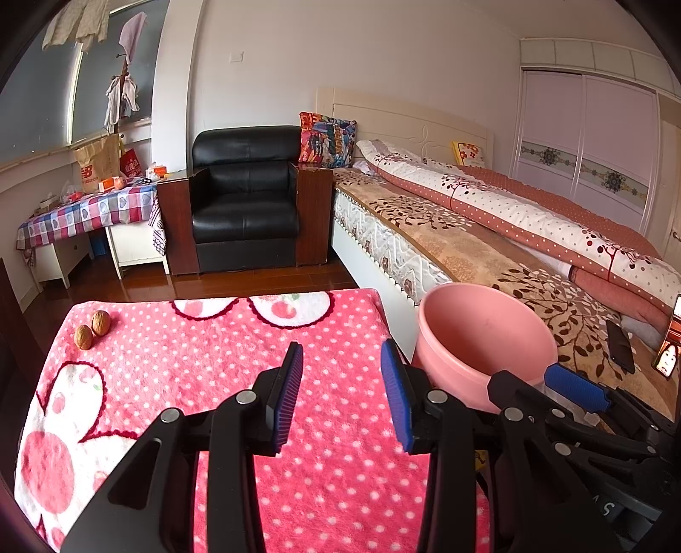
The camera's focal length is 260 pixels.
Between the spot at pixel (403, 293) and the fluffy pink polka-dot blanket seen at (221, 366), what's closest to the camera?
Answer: fluffy pink polka-dot blanket seen at (221, 366)
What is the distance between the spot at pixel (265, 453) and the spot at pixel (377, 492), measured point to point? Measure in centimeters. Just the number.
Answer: 16
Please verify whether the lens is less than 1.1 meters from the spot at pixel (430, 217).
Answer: Yes
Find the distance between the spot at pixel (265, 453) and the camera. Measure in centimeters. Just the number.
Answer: 7
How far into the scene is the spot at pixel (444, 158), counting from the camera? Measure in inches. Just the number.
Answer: 78
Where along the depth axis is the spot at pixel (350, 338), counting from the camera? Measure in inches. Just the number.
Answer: 13
